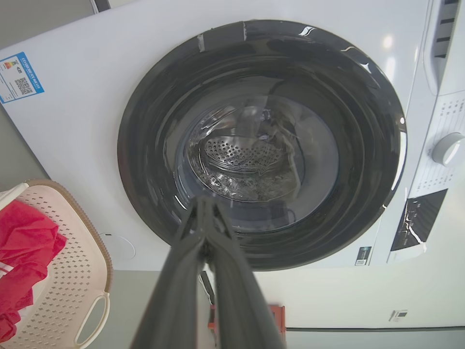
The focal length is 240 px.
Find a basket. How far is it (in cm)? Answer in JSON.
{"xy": [76, 285], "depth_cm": 48.7}
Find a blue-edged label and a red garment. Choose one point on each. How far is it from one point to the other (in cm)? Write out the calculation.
Blue-edged label: at (9, 74), depth ≈ 38.8 cm
Red garment: at (18, 240), depth ≈ 37.5 cm
Offset in the image plane ≈ 27.8 cm
Depth offset = 38.8 − 37.5 = 1.3 cm
Straight-line distance = √(offset in the image plane² + depth offset²) = √(27.8² + 1.3²) = 27.8 cm
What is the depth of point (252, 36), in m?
0.284
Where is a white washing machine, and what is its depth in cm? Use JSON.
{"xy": [291, 107], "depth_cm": 36.4}
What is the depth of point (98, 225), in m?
0.574
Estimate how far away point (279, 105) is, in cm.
36.8
